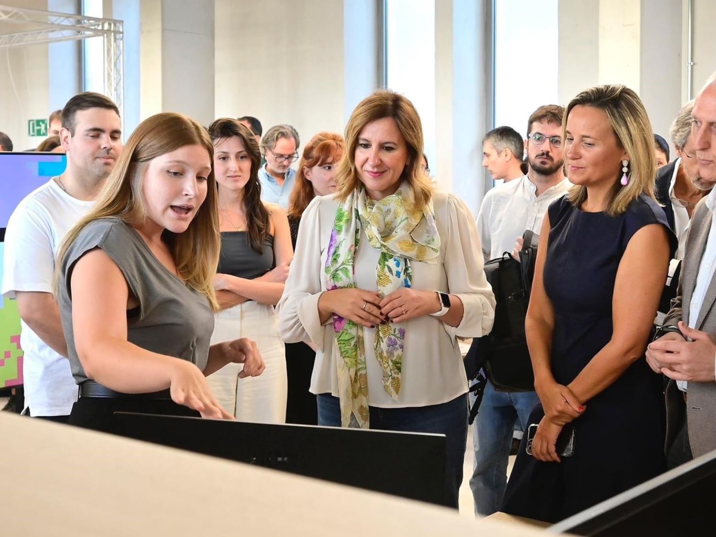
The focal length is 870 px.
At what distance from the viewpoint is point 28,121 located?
12.3 m

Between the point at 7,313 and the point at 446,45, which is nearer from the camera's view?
the point at 7,313

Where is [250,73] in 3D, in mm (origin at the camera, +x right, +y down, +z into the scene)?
(-1184, -2160, 9657)

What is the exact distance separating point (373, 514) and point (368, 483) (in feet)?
3.04

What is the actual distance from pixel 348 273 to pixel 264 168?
3.73 metres

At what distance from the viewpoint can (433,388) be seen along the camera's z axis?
253cm

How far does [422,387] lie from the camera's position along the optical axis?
2.52 metres

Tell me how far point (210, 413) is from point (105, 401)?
0.31 m

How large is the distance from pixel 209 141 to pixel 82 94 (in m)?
1.21

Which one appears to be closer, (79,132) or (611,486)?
(611,486)

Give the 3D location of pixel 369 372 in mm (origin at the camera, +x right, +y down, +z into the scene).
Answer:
(33, 303, 2536)

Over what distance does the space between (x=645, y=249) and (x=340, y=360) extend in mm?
930

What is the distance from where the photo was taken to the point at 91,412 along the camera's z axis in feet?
5.73

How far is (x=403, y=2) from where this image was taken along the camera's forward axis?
8.78 metres

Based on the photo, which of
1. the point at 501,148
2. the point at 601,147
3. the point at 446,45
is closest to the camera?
the point at 601,147

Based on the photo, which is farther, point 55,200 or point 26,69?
point 26,69

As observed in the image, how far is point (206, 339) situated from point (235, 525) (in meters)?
1.82

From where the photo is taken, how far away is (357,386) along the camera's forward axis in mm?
2527

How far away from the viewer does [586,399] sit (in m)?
2.23

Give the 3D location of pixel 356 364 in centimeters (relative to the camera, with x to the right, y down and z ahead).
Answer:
(0, 28, 255)

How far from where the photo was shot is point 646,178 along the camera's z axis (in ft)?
7.42

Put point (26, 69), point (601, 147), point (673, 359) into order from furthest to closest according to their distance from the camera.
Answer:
point (26, 69), point (601, 147), point (673, 359)

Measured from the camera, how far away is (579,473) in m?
2.22
